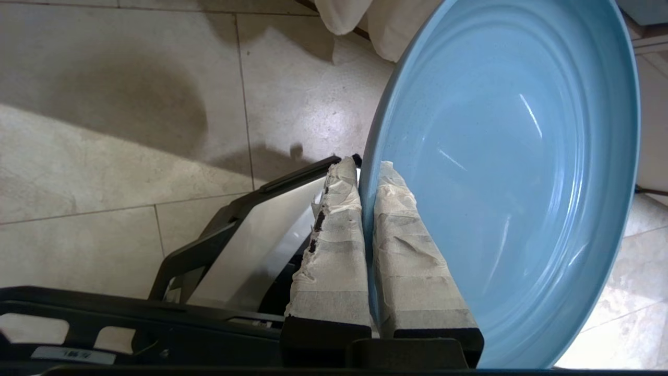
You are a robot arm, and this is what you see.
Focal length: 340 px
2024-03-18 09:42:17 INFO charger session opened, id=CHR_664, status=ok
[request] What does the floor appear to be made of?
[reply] The floor appears to be made of pale stone or ceramic tiles.
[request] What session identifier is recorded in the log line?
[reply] CHR_664
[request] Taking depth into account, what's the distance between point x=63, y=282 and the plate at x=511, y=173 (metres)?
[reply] About 0.706 m.
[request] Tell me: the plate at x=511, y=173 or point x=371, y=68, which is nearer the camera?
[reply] The plate at x=511, y=173.
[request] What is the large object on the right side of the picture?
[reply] A blue plate
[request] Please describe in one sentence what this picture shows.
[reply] A gripper with two tape-wrapped fingers is holding a blue plate by its rim above a tiled floor.
